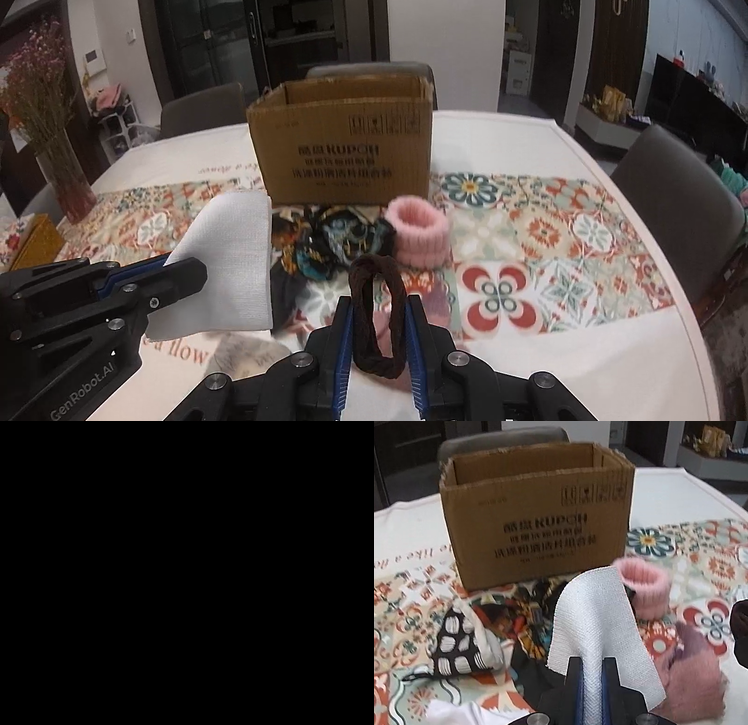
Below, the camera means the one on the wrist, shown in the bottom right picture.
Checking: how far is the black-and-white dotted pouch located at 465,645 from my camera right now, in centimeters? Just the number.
27.0
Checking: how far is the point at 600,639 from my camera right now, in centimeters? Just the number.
12.9
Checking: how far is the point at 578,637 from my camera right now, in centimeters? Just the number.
12.9
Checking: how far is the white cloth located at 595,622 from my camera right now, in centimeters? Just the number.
13.3
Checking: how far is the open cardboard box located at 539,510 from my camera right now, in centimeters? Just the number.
32.5
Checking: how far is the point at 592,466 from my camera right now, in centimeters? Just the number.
45.0
